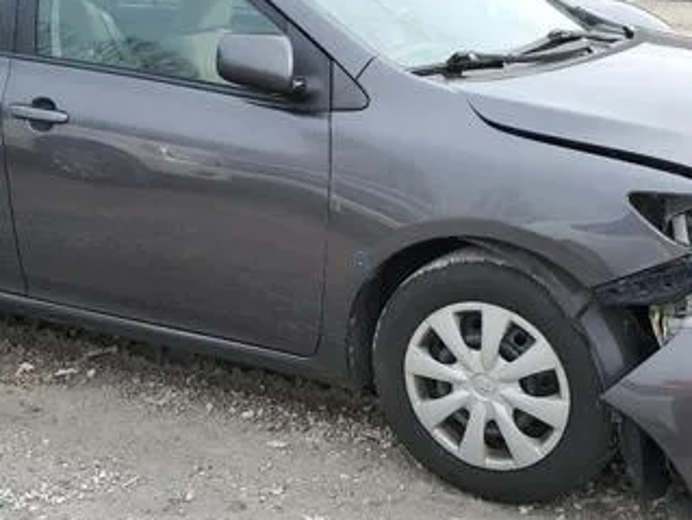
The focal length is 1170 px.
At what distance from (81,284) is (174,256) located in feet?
1.51

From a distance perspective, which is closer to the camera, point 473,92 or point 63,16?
point 473,92

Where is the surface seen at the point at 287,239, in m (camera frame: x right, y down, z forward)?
(-0.17, -0.06, 3.46)

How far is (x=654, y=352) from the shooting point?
3048 millimetres

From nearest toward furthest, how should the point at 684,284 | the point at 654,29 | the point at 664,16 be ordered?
1. the point at 684,284
2. the point at 654,29
3. the point at 664,16

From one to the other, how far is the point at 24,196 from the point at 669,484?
2270mm

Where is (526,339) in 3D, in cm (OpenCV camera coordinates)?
(48, 21, 315)

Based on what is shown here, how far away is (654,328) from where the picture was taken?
10.1ft

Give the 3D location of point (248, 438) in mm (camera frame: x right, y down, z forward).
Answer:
(-318, 582, 3773)

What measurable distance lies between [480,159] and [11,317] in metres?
2.54

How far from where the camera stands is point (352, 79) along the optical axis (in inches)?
132

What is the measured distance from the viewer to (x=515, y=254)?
10.3 feet

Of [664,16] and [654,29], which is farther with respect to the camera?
[664,16]

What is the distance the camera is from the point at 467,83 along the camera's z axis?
3331 millimetres

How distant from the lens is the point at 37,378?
4298 millimetres

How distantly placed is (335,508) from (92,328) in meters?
1.21

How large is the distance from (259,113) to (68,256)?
0.92 m

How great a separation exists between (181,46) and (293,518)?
4.96ft

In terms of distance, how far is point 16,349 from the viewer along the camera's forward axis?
4.57 metres

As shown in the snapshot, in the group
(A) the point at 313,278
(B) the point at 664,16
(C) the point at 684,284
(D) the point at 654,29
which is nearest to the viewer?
(C) the point at 684,284

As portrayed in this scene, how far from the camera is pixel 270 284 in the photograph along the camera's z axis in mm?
3539

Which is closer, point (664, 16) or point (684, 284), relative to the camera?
point (684, 284)

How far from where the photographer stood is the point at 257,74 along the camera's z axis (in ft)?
10.9
